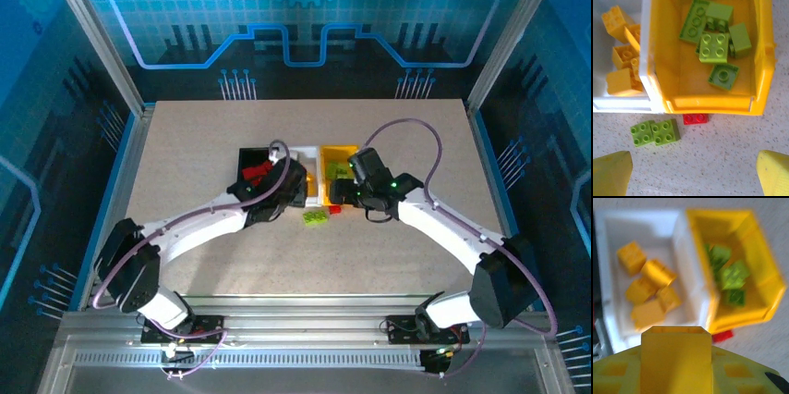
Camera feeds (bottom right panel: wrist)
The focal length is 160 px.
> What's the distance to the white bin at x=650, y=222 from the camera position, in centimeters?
Close to 22.5 centimeters.
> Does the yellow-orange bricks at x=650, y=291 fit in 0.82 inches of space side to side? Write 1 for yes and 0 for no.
0
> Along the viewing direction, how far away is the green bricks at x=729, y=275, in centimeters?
24.5 centimeters or so.
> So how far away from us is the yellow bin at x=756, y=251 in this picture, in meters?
Depth: 0.260 meters.
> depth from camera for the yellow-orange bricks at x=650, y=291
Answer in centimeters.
I'd estimate 23.5 centimeters.
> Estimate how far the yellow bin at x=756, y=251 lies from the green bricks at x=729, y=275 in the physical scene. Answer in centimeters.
Around 6.7 centimeters.
